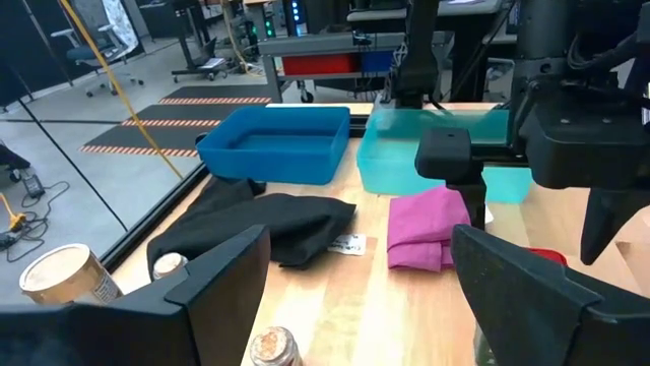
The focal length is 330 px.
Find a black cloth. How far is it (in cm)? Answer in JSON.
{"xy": [306, 220], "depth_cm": 41.9}
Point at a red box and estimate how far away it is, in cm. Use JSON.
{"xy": [326, 64], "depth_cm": 232.1}
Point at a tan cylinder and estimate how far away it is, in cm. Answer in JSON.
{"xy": [66, 278], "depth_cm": 30.0}
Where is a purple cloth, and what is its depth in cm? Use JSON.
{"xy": [425, 214], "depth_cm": 42.1}
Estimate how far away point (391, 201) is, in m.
0.49
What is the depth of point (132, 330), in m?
0.04
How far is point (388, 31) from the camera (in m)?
1.11
